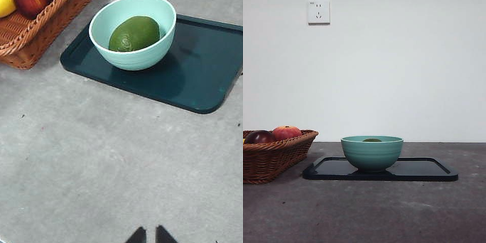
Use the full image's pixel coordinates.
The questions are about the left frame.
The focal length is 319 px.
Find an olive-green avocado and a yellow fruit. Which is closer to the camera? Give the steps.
Olive-green avocado: at (133, 33), depth: about 43.2 cm
Yellow fruit: at (1, 3), depth: about 55.0 cm
Compare the depths: 43.2 < 55.0
Closer: olive-green avocado
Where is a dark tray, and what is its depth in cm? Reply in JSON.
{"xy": [200, 69], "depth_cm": 45.1}
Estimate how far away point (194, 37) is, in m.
0.487
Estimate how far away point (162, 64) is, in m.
0.469
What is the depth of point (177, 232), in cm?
34.0
